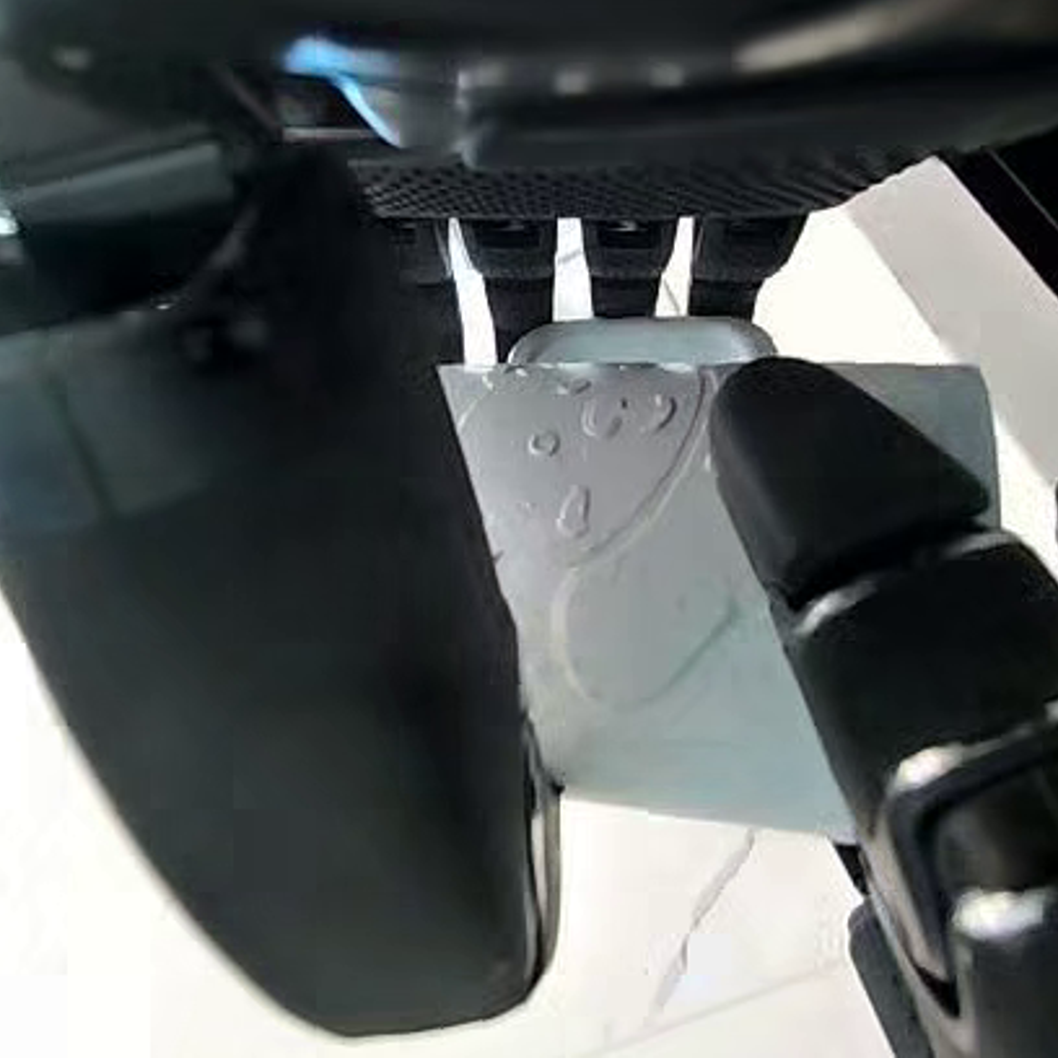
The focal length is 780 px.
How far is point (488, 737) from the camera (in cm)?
6.6
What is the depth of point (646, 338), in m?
0.136
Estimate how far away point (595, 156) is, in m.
0.063
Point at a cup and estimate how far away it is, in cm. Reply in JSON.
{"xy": [628, 595], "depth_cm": 10.1}
